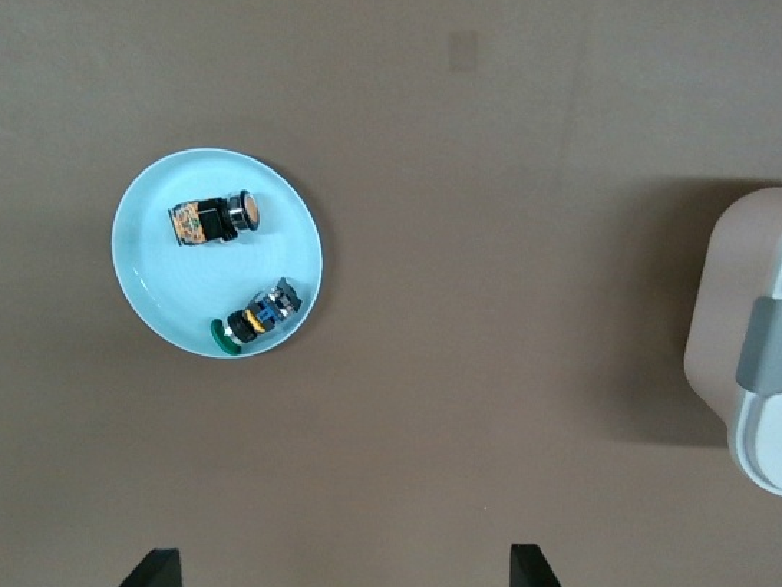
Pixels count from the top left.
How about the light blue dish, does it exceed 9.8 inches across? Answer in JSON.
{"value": false}
